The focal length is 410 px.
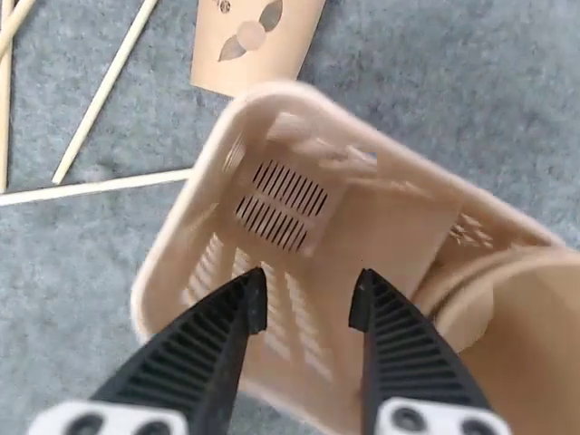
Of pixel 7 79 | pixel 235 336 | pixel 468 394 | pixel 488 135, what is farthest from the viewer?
pixel 488 135

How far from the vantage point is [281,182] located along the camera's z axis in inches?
10.03

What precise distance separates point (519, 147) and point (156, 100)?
0.235 metres

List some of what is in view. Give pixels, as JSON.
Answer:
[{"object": "basket", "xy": [381, 207]}]

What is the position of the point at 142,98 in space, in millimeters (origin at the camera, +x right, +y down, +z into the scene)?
(-93, -72, 245)

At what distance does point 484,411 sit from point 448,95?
229mm

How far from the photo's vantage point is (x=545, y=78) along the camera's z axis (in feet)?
0.886

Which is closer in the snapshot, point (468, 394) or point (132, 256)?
point (468, 394)

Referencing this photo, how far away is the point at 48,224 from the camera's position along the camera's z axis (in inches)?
9.73

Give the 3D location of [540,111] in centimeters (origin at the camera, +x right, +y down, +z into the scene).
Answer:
(16.0, -7.1, 27.2)

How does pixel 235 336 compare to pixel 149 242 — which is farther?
pixel 149 242

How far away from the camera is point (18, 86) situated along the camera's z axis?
23.7 cm

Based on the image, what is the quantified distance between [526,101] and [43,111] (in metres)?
0.301

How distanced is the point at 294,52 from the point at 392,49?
0.268ft

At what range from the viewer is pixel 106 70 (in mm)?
241

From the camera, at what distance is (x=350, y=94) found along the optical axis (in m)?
0.258

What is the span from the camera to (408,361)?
9.2cm

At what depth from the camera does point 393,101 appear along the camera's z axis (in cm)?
26.1
